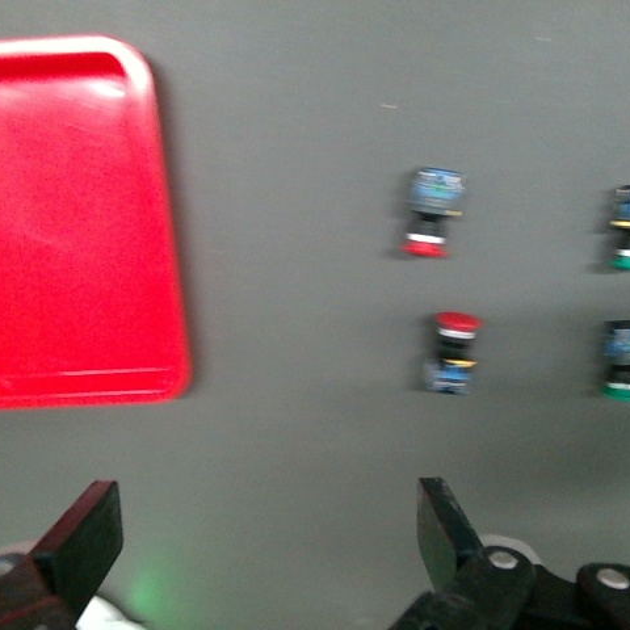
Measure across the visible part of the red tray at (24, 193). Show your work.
True span ≈ 33.5 cm
Opposite edges: (19, 40), (41, 405)
Apparent span = sqrt((41 - 19)^2 + (405 - 40)^2) = 366 px
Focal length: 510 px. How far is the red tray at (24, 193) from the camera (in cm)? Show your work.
Distance from the camera = focal length * true span / apparent span = 510 * 33.5 / 366 = 46.7 cm
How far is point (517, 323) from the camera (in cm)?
51.5
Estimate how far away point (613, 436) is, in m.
0.55
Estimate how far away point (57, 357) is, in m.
0.52
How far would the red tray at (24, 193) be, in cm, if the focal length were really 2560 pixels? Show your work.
Distance from the camera = focal length * true span / apparent span = 2560 * 33.5 / 366 = 234.3 cm
